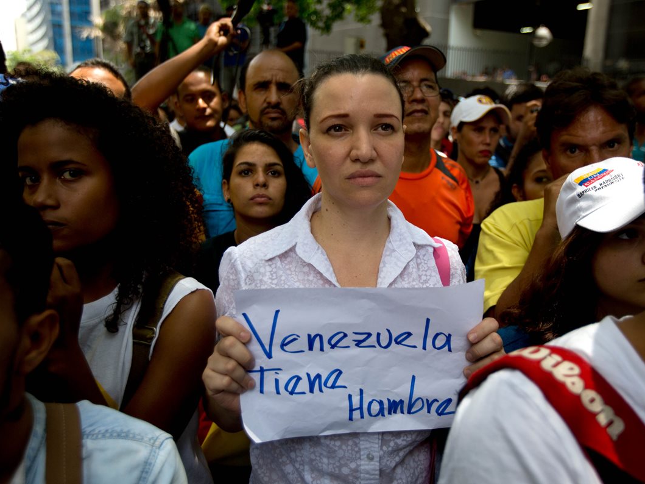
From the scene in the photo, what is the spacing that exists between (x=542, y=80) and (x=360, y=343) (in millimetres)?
22606

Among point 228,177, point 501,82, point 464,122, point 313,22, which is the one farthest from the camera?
point 501,82

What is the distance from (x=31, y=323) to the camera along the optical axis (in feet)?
3.58

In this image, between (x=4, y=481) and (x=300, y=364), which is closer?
(x=4, y=481)

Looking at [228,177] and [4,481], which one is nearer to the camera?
[4,481]

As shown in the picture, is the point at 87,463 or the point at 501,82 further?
the point at 501,82

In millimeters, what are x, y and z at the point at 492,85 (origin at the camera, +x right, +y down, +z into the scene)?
(6513, -6008, 21179)

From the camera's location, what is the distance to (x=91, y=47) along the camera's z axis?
226 ft

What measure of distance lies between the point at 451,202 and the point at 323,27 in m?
11.5

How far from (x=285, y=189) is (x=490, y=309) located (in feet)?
4.23

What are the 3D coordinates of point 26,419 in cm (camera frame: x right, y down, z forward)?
(-57, 34, 108)

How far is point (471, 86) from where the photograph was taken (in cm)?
2042

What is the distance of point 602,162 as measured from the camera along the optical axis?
182 cm

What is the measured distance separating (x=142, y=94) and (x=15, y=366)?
2586mm

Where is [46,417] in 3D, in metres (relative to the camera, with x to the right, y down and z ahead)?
(-0.55, 0.35, 1.13)

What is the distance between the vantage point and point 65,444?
1.12 meters

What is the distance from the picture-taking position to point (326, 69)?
1.77 meters

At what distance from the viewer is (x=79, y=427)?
1.15 meters

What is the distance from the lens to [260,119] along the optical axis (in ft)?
12.1

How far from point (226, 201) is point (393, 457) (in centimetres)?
202

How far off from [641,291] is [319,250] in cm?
92

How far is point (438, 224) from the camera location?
2972mm

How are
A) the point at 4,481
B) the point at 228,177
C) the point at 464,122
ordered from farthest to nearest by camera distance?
the point at 464,122 → the point at 228,177 → the point at 4,481
